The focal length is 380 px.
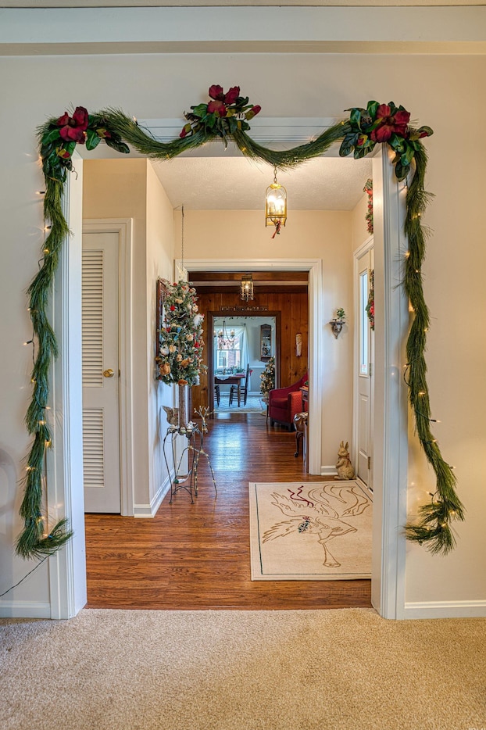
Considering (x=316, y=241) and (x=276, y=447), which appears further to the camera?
(x=276, y=447)

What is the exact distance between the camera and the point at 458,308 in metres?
1.81

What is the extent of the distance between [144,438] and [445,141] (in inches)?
107

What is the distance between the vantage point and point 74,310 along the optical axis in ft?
6.23

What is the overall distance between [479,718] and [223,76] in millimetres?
2855

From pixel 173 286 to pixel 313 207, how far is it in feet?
5.74

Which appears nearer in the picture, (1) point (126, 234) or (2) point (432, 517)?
(2) point (432, 517)

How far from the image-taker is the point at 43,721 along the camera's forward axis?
52.6 inches

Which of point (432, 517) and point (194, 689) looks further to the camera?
point (432, 517)

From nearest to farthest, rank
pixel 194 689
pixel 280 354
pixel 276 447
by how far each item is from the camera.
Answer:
1. pixel 194 689
2. pixel 276 447
3. pixel 280 354

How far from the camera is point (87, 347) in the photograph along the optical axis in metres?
3.06

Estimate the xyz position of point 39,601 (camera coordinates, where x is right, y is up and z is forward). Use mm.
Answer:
(-1004, -1167, 1864)

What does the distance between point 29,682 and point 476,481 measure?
2128mm

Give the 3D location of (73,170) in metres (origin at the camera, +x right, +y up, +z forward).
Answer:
(-0.84, 0.96, 1.85)

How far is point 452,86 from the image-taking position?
5.94 ft

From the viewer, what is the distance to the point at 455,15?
1726 millimetres

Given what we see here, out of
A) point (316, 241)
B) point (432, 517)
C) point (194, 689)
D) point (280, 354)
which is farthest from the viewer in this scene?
point (280, 354)

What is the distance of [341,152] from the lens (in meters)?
1.77

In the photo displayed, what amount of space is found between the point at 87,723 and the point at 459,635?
158 centimetres

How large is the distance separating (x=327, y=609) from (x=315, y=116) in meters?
2.45

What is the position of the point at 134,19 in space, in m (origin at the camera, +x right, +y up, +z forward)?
(-0.51, 1.61, 1.75)

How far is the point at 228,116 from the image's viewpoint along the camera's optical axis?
1.69 meters

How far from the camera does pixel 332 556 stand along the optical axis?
243 cm
